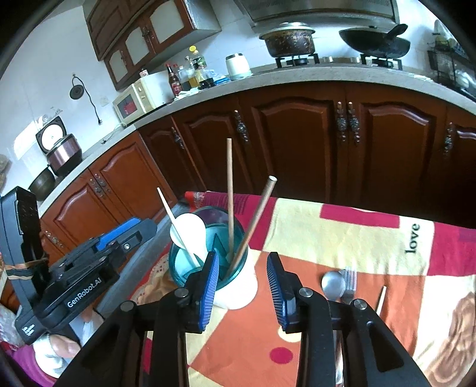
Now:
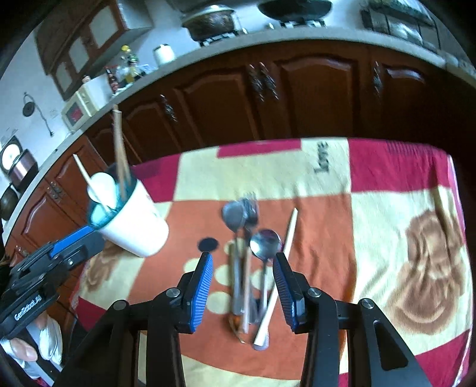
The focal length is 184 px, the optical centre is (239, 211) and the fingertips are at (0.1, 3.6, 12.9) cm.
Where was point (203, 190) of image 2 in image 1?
[299, 248]
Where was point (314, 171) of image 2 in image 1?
[404, 251]
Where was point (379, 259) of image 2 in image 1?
[431, 335]
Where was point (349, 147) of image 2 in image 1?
[434, 232]
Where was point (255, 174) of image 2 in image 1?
[355, 244]
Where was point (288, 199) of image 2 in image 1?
[380, 275]
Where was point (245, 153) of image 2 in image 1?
[350, 220]
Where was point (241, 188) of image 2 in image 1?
[340, 256]
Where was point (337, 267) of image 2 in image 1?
[405, 340]
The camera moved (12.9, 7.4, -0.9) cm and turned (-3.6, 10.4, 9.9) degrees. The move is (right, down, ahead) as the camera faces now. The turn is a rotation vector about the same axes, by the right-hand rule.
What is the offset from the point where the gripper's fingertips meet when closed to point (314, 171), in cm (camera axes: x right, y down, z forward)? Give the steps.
Match in image 1: (404, 251)
Lens distortion: too large to triangulate
Estimated depth ≈ 27.9 cm
Right of the camera ≈ 12.2 cm
Down from the camera ≈ -6.6 cm
Offset = (right, down, depth) - fingertips = (12.2, -6.6, 27.9) - (0.1, 3.6, 12.9) = (12.1, -10.2, 15.0) cm
Would closing now pinch that exact spot? no
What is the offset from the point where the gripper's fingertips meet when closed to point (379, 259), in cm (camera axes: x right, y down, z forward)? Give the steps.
Match in image 1: (431, 335)
Lens distortion: too large to triangulate
Estimated depth ≈ 18.5 cm
Right of the camera ≈ 18.5 cm
Down from the camera ≈ 6.3 cm
Offset = (right, down, depth) - fingertips = (18.5, 6.3, 18.5) - (0.1, 3.6, 12.9) = (18.4, 2.7, 5.6) cm
Would closing now pinch that exact spot? no
